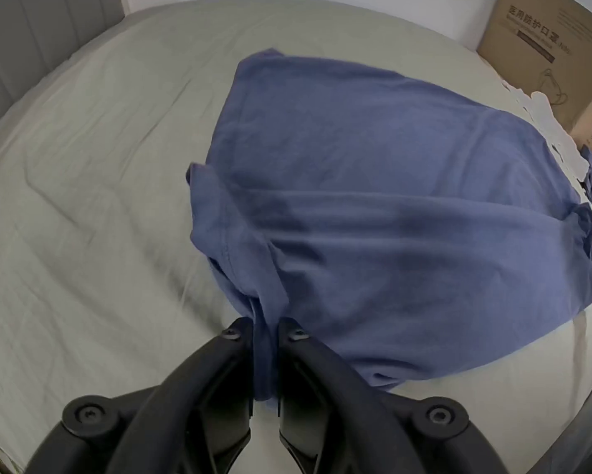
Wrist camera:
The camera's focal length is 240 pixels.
What depth would a depth sensor at the camera report for the spot at (181, 348)? A rough figure will do.

12 centimeters.

From the camera's point of view, which is nearer: the spot at (127, 100) or the spot at (335, 253)?

The spot at (335, 253).

Depth reading at the spot at (272, 293)? A rough figure will do.

12 centimeters.

What is the Euclidean distance between the spot at (127, 100) and the spot at (72, 132)? A rough figure will do.

8 centimeters.

is the spot at (347, 320) further away than 20 centimeters from cam

No.

What's the range from the camera to the spot at (223, 325)? A rough figure will do.

13 centimeters.

Tell me the distance from the viewpoint to the spot at (72, 132). A rough figure will do.

17 centimeters.

